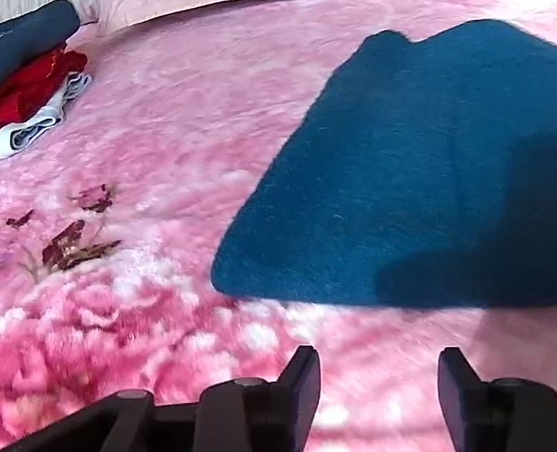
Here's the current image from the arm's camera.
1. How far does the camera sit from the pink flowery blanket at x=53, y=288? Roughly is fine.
315 mm.
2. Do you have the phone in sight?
No.
